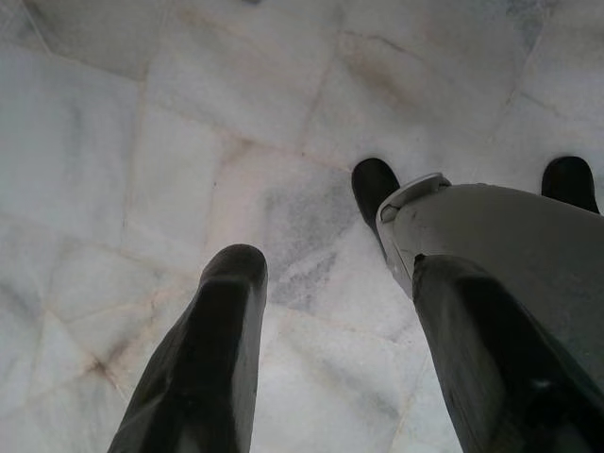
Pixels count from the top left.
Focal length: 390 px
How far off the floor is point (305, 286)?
0 millimetres.
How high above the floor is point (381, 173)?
21 millimetres.
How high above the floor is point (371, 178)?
25 millimetres.
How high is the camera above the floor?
640 millimetres.
